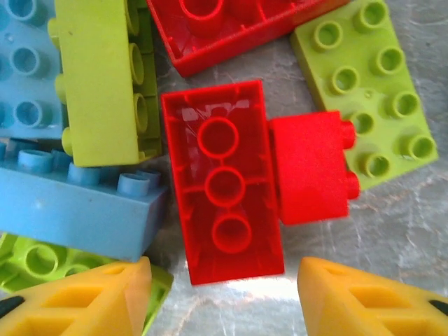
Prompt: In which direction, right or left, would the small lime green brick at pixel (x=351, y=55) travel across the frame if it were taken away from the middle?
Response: right

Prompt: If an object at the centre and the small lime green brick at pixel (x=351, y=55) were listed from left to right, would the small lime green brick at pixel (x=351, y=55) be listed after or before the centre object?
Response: after

